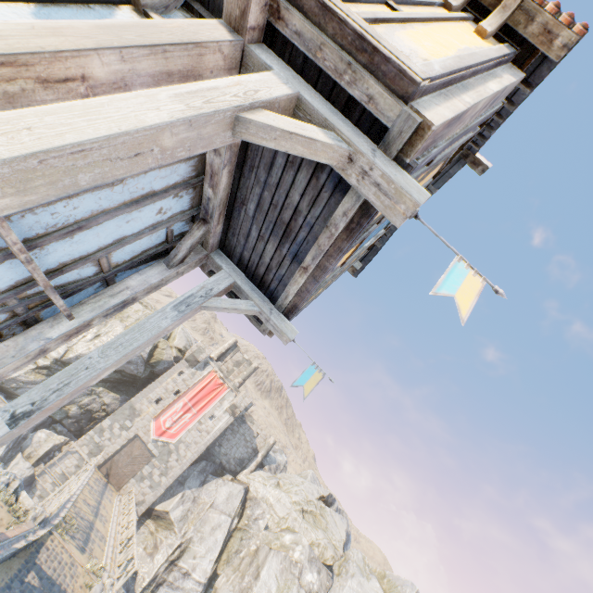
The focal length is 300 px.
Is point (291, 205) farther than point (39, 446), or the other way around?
point (39, 446)

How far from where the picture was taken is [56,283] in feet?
10.6

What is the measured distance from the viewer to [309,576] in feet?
84.0

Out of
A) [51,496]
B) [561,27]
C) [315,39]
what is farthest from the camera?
[51,496]

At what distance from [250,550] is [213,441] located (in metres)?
11.2

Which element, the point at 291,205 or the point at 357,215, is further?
the point at 291,205

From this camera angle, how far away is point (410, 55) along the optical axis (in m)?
2.17

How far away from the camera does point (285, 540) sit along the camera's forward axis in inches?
1141

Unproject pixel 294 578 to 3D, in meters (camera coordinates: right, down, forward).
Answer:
(-0.20, 24.15, 25.38)

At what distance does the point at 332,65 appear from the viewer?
2098 mm

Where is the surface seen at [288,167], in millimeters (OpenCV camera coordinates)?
(-77, -1261, 2893)

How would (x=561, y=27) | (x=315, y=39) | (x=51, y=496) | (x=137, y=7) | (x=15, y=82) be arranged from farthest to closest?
(x=51, y=496) > (x=561, y=27) > (x=137, y=7) > (x=315, y=39) > (x=15, y=82)

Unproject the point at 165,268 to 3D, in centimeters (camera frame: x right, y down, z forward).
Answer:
(-182, -39, 412)

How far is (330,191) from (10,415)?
3.73m

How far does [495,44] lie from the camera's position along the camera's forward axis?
3.41 metres

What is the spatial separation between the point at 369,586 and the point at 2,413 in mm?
34175

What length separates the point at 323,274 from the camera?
136 inches

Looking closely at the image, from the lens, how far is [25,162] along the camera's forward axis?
3.93 feet

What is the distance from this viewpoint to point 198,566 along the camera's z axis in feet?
85.8

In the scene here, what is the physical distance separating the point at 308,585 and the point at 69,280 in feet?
108

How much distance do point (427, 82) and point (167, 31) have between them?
1.74 metres

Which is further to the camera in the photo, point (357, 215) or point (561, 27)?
point (561, 27)

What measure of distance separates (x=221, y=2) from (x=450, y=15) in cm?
242
